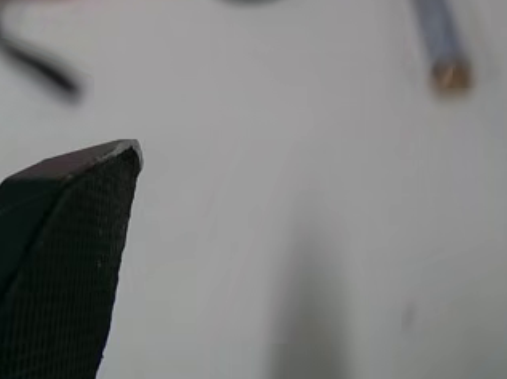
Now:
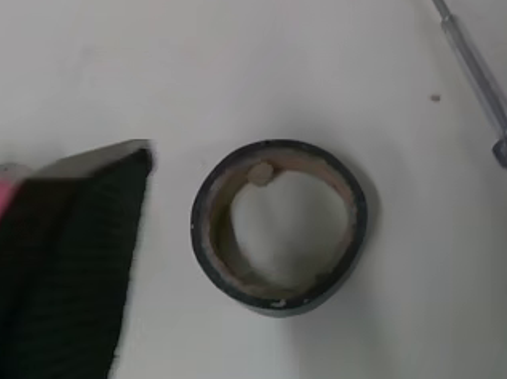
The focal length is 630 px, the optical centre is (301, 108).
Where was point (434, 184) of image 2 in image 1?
out of view
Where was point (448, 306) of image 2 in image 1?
[340, 11]
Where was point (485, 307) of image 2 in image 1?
[362, 14]
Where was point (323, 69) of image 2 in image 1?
out of view
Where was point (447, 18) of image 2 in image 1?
out of view
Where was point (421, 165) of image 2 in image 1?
out of view
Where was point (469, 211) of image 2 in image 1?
out of view
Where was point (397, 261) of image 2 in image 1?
out of view
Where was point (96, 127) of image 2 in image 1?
out of view
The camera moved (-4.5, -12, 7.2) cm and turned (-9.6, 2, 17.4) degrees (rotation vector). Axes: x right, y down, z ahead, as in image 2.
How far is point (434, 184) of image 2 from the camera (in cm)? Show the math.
Match in image 1: out of view, so can't triangulate
Depth by eye ≈ 16.1 cm
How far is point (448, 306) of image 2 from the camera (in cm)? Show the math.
Match in image 1: (340, 11)
Lens distortion: small
With the camera's turn undone = (340, 11) rotated by (9.6, -2, -17.4) degrees = (271, -104)
Shift in y = -104 − 306 = -410 px
Pixels from centre = -104 − 108 = -212 px
Depth = (focal length × move down − pixels from centre × move ahead) ÷ shift = (630 × (-12) − (-212) × 7.2) ÷ (-410) = (-7560 − (-1526.4)) ÷ (-410) = -6033.6 ÷ (-410) = 14.7 cm
